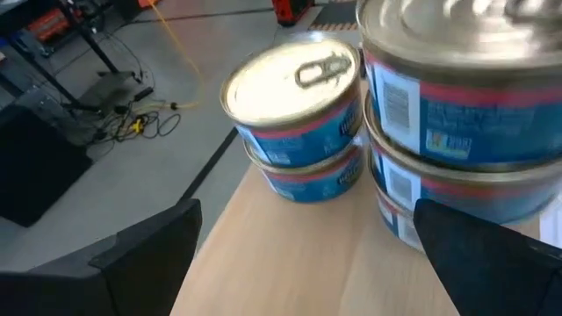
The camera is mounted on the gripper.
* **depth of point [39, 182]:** 1.839 m
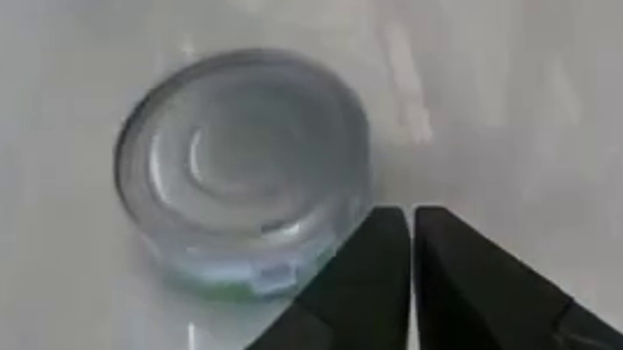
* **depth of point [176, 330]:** 0.256 m
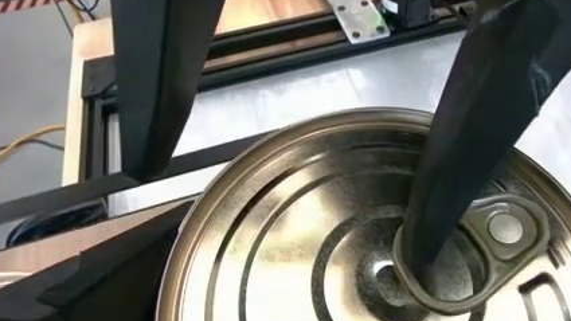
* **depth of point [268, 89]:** 0.495 m
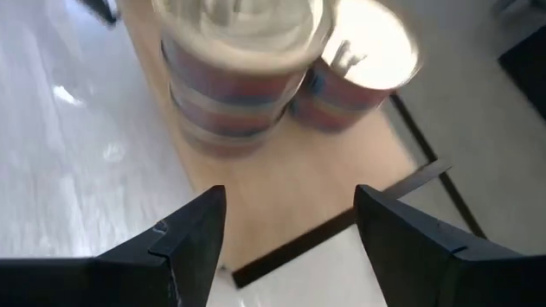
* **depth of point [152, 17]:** 0.265 m
